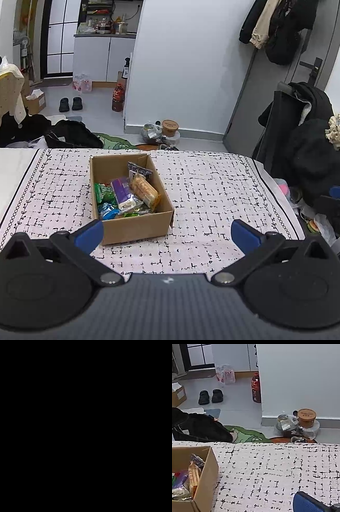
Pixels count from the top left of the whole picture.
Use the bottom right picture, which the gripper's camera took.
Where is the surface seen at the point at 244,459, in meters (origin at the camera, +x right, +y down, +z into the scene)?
(-0.032, 0.092, 0.622)

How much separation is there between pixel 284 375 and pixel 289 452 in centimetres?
97.2

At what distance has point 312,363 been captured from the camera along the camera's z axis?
1.387 m

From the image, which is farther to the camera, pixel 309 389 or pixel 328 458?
pixel 309 389

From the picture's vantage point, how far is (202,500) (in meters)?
0.414

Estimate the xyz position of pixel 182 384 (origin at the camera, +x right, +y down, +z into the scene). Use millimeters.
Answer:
(-1010, -628, 2815)

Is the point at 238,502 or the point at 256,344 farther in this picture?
the point at 256,344

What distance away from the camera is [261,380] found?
60.30 inches

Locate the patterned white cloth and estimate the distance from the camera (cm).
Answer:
(275, 481), 53.2 cm

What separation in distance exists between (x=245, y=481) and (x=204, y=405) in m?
1.681

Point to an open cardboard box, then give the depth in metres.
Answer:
(208, 478), 0.477 metres

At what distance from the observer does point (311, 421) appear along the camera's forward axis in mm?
1445

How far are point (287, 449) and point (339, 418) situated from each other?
1074 millimetres

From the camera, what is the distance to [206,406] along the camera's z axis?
2.070m

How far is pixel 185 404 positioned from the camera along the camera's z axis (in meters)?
2.177

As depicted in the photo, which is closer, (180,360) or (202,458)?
(202,458)

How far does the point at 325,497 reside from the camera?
462 mm

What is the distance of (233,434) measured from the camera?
1.590 metres

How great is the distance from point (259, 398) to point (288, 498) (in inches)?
62.19
